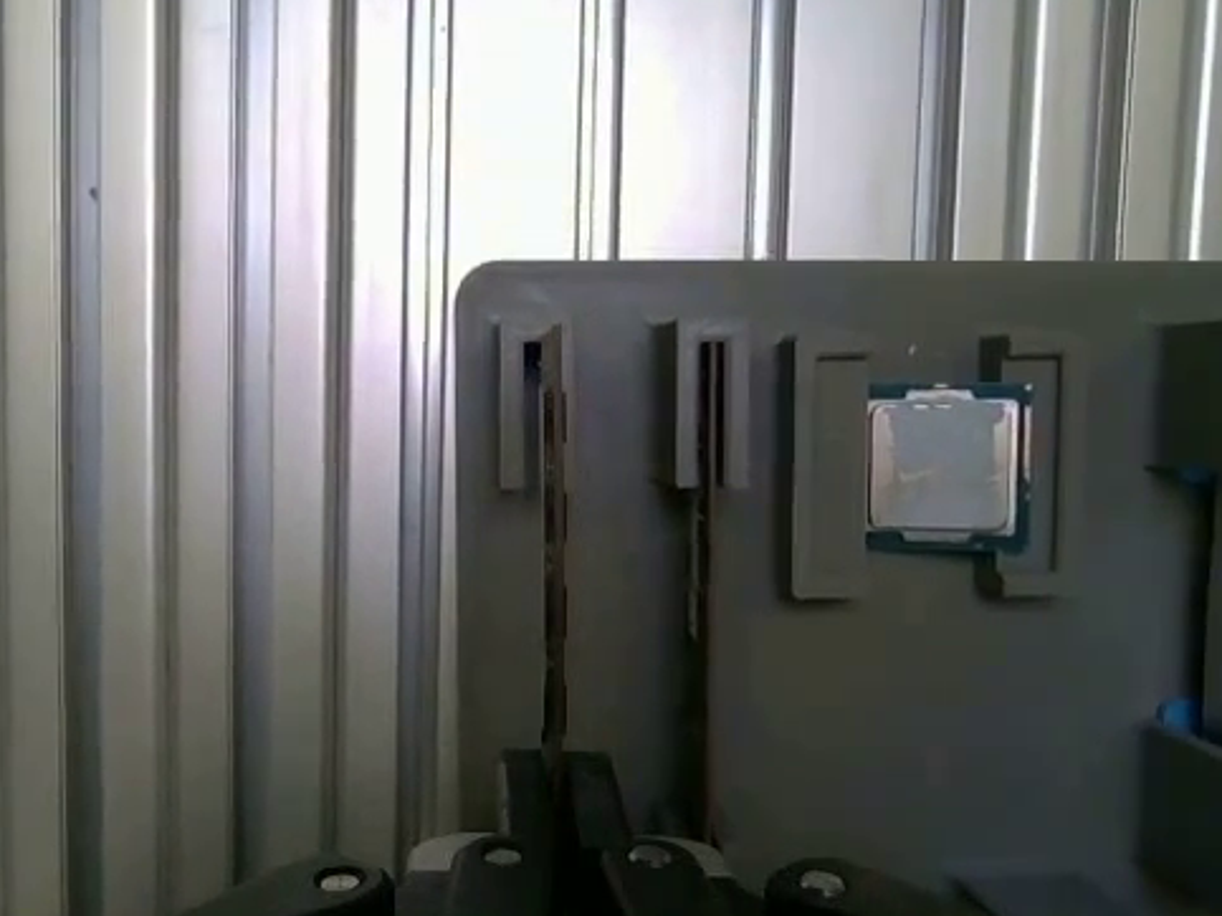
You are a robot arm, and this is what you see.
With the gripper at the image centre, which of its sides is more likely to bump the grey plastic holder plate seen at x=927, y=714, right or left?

right

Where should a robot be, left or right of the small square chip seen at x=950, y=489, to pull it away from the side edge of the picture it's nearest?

left

